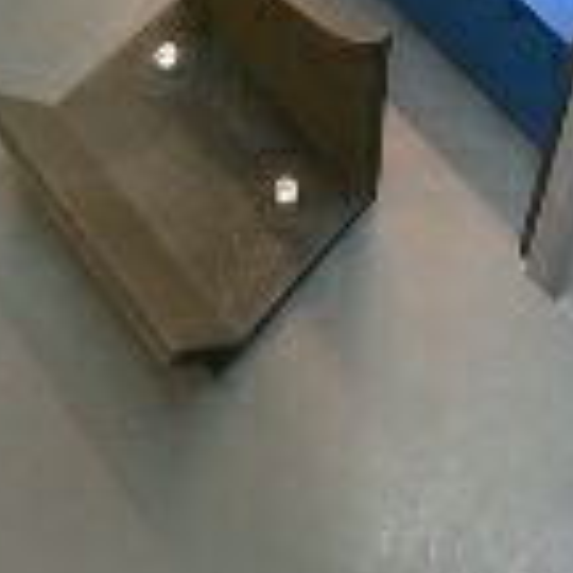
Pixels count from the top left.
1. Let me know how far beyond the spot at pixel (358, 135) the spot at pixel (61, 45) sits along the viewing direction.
Close to 63 mm.
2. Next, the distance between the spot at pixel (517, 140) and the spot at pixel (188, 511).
Just about 179 mm.
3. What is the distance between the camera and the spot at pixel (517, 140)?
Around 352 mm.
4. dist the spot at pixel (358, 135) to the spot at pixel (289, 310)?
About 58 mm, straight-line.
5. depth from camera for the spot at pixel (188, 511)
296 mm.
